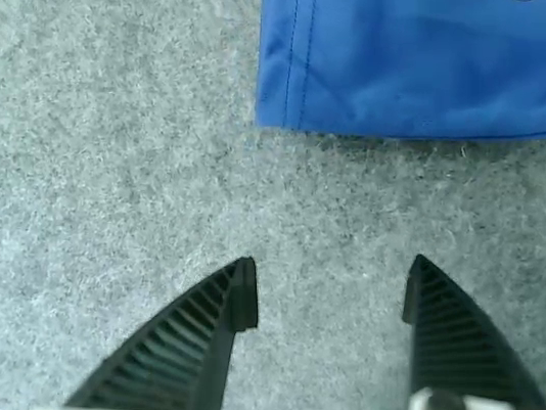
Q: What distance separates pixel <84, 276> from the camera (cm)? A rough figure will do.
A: ~22 centimeters
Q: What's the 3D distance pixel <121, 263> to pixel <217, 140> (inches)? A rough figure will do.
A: ~3 inches
